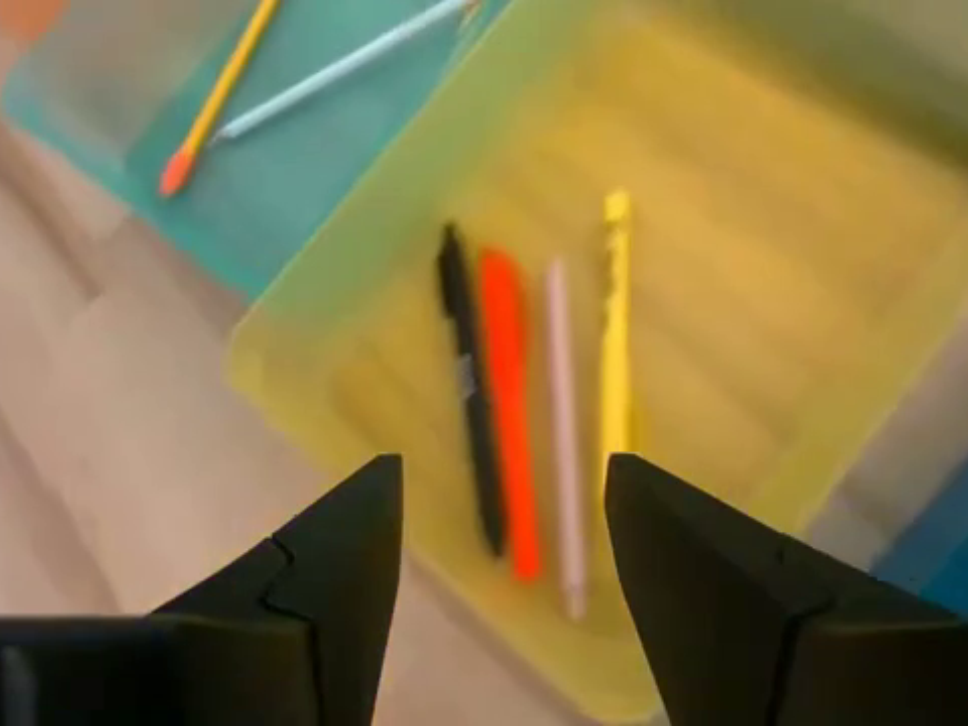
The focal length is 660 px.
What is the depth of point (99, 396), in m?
0.327
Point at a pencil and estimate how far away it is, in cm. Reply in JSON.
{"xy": [182, 160], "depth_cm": 34.9}
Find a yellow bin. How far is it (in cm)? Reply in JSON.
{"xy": [845, 142], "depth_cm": 27.7}
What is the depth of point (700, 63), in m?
0.301
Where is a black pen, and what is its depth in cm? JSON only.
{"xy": [454, 281], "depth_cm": 29.1}
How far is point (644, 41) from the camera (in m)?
0.310
